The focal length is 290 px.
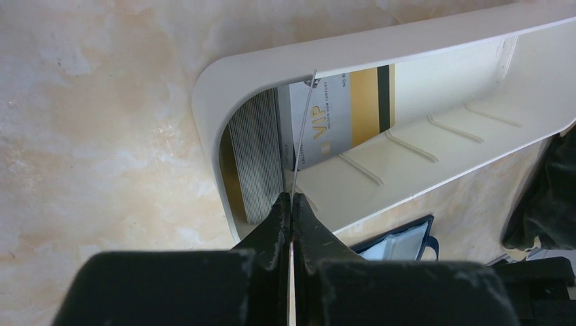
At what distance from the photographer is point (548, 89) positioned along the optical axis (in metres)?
0.281

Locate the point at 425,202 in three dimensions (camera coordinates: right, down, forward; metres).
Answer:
(0.169, 0.050, 0.372)

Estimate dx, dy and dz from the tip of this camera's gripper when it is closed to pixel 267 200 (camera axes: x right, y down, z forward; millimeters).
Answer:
(-16, 4, 36)

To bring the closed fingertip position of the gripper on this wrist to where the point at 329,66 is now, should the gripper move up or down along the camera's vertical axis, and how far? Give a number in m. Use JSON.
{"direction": "up", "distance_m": 0.063}

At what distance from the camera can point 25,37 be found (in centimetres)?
13.9

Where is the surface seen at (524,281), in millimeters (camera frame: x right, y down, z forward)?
(266, 136, 333)

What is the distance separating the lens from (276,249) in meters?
0.079

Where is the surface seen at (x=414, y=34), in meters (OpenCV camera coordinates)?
(0.078, -0.082, 0.187)

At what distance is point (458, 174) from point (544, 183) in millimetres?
376

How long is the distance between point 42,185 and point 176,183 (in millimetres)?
75

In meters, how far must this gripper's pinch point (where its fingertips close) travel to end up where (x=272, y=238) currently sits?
0.061

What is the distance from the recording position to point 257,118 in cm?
15.5

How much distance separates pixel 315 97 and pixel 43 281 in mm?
228

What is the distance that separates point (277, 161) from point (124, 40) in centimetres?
10.6

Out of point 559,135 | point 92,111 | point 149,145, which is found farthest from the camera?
point 559,135

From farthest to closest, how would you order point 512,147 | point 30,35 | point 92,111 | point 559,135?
point 559,135
point 512,147
point 92,111
point 30,35

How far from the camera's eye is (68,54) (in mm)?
149

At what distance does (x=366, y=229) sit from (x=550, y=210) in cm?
34.3

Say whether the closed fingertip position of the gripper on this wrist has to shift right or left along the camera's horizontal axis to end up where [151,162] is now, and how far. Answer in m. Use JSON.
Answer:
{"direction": "left", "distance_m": 0.094}

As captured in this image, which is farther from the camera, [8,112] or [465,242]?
[465,242]

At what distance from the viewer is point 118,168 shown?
0.186 metres

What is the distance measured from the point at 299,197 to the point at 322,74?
57mm

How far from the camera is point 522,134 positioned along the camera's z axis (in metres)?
0.262

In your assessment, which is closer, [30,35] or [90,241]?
[30,35]

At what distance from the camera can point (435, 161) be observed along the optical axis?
23.5 cm

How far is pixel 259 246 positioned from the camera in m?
0.082

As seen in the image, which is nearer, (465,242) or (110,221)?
(110,221)
